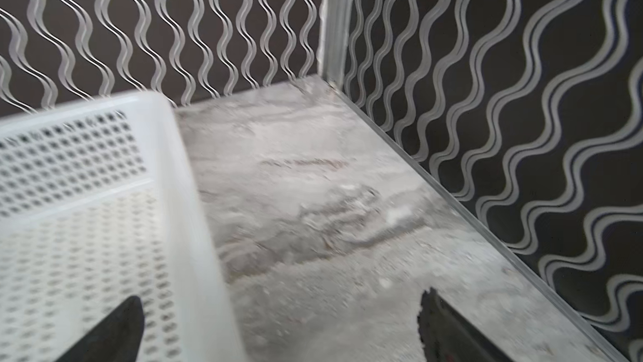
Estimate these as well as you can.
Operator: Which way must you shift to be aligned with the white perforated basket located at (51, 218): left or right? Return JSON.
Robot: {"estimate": "left"}
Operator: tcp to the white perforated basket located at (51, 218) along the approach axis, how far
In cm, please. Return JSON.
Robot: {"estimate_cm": 19}
